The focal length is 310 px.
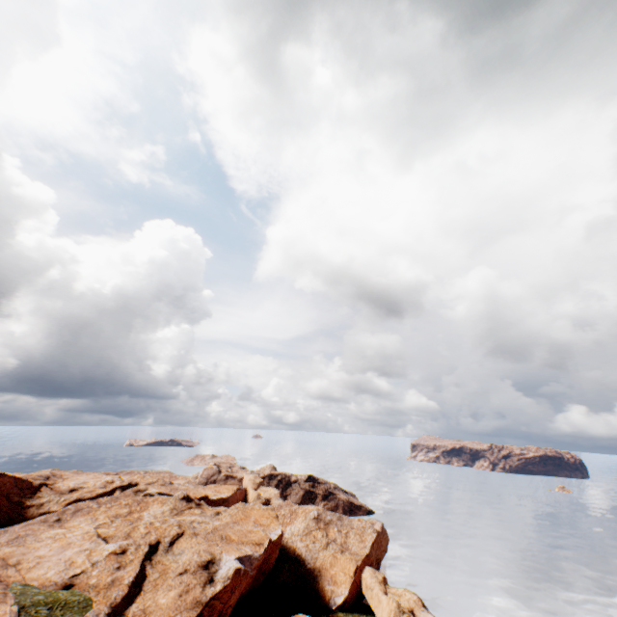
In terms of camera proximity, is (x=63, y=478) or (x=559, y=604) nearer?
(x=559, y=604)

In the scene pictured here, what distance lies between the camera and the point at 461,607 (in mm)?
48938

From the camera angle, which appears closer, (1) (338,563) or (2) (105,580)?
(2) (105,580)

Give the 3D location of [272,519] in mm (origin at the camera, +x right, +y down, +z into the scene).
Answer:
(-5867, 34183, 50062)

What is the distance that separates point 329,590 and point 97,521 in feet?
122

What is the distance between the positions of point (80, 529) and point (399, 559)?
194ft

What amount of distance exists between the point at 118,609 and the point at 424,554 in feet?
207

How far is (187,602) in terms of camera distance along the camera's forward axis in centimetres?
2973

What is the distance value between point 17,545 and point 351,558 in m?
45.5

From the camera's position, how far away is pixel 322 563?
51.2 metres

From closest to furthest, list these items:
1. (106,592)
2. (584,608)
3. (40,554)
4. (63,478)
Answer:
(106,592) < (40,554) < (584,608) < (63,478)

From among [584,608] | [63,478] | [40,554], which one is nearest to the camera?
[40,554]

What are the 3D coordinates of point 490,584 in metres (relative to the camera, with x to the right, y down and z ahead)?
(33.15, 50.39, 56.28)

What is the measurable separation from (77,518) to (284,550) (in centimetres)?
3470

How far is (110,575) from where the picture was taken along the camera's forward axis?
106 ft

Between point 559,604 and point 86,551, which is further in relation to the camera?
point 559,604

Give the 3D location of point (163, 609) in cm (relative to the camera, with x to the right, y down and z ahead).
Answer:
(-1376, 2858, 2927)

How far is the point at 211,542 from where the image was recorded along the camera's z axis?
126 ft

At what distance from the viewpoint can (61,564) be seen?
33344 millimetres

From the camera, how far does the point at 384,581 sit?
47219 mm

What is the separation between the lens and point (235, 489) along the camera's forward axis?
7781 centimetres

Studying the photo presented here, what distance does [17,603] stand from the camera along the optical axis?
26156 mm

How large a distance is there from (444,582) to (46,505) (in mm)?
74455
